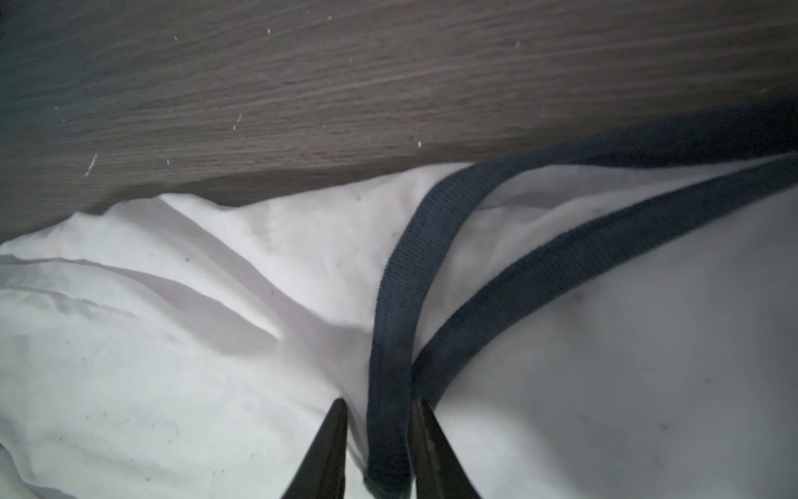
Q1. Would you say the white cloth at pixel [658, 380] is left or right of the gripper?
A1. right

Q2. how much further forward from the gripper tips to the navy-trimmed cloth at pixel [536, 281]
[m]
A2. 0.016

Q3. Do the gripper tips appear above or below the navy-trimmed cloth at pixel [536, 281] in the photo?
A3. Below

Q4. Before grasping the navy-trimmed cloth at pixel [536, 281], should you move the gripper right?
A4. Yes

